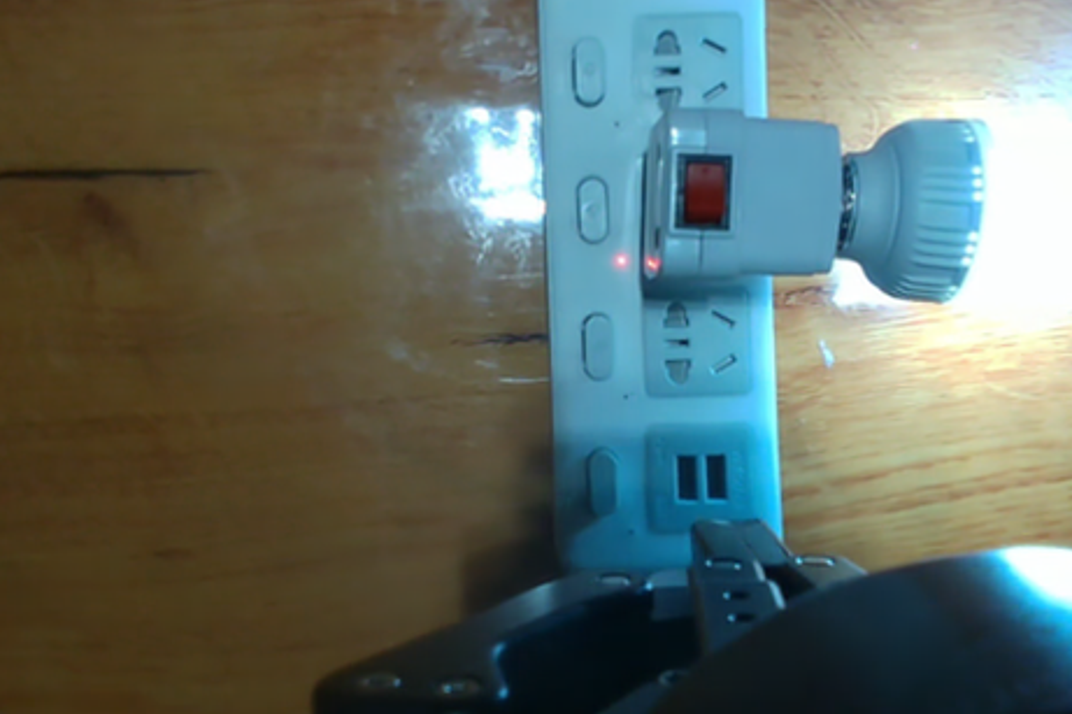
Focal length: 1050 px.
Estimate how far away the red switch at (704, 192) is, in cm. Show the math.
Physical size ≈ 1.6 cm
Opposite edges: (704, 161), (704, 226)
Size in the image = 226 - 161 = 65 px
Distance = focal length × physical size / size in the image = 1050 × 1.6 / 65 = 25.8 cm
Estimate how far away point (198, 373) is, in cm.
35.5
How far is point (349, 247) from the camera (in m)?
0.355
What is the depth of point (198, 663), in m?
0.356
